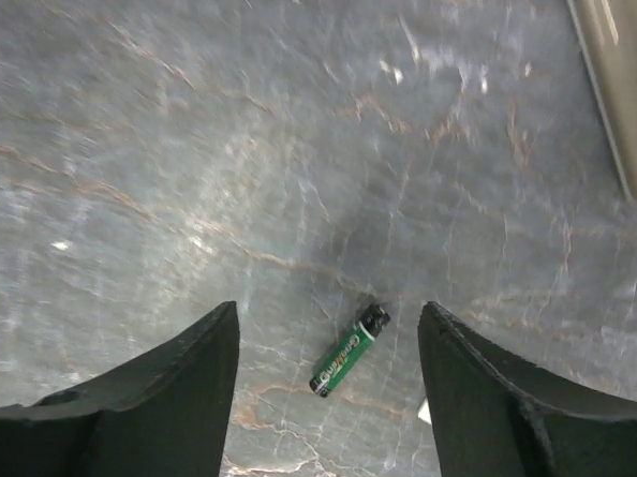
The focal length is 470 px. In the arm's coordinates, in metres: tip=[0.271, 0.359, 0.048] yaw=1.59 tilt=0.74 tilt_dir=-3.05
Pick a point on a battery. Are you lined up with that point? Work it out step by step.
Battery: pixel (357, 340)
Spot straight below the gripper: (336, 286)
Offset right in the image ≈ 0.009 m
Offset up in the image ≈ -0.021 m
Image right, in the arm's axes = (cos(yaw), sin(yaw)) = (cos(1.59), sin(1.59)) = (-0.019, 1.000)
Image up, in the arm's axes = (-sin(yaw), cos(yaw)) = (-1.000, -0.019)
Move = offset right × image right + offset up × image up = 0.009 × (-0.019, 1.000) + (-0.021) × (-1.000, -0.019) = (0.021, 0.009) m
Goal = tip + move = (0.271, 0.359) + (0.021, 0.009) = (0.292, 0.368) m
Distance to move = √(0.021² + 0.009²) = 0.023 m
Lined up (within 0.02 m)? 0.023 ≥ 0.02, so no
